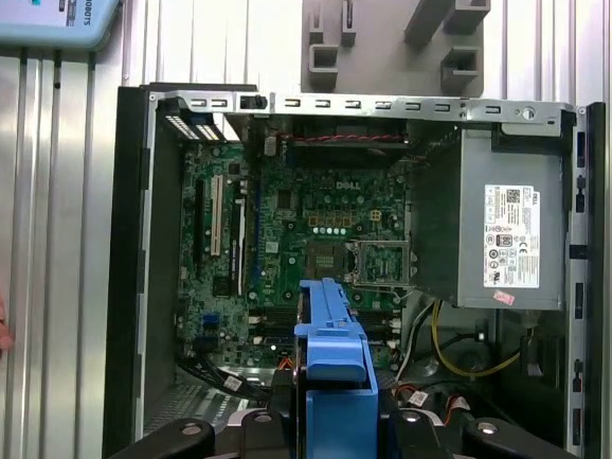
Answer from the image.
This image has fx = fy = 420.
(1) Figure out the depth difference between pixel (395,67) and the closer grey power supply box near (495,225)
Report lengths in metres. No need to be exact. Tell me briefly.
Solution: 0.16 metres farther.
(2) Tell me the distance from the camera to pixel (93,411). Report lengths in metres. No need to be exact. Tell me briefly.
Solution: 0.47 metres or so.
(3) What's the distance from my viewpoint to pixel (334,304)? Report lengths in metres. No need to be exact. Tell me briefly.
Solution: Depth: 0.19 metres.
